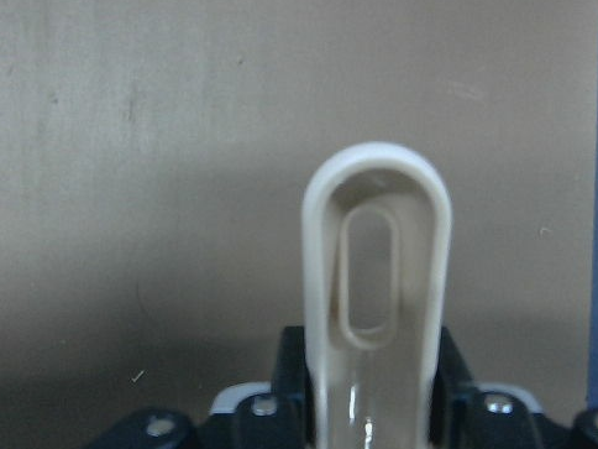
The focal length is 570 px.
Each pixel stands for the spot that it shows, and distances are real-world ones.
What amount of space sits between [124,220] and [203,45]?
6.9 cm

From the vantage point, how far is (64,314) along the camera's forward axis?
208mm

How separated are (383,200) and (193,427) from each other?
73mm

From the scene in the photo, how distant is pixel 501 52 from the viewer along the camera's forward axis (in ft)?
0.679

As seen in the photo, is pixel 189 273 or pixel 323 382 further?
pixel 189 273

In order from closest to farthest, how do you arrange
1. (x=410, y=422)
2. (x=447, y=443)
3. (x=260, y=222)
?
(x=447, y=443), (x=410, y=422), (x=260, y=222)

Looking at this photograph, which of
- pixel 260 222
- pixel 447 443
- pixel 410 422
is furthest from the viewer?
pixel 260 222

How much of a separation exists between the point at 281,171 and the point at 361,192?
70 millimetres

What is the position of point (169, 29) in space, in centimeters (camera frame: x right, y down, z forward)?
(-4.6, -7.0, 20.8)

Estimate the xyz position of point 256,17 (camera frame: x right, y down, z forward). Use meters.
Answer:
(-0.015, -0.075, 0.208)

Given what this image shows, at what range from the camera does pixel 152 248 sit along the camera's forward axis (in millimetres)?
208

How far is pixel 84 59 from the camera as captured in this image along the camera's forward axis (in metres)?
0.208

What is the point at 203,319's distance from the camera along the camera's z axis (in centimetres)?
20.8

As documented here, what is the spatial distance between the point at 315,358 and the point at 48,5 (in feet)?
0.533

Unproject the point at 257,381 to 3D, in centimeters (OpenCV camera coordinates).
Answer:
(-1.5, 5.7, 20.7)

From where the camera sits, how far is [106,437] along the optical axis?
3.96 inches

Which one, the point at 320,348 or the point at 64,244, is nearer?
the point at 320,348

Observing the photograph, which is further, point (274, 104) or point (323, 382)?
point (274, 104)

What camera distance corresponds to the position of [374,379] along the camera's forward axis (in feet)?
0.522

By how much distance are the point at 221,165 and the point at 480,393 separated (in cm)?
12.8

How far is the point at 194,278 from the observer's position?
20.8 centimetres

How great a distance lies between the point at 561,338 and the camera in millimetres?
206

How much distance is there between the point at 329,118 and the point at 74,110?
0.091 meters
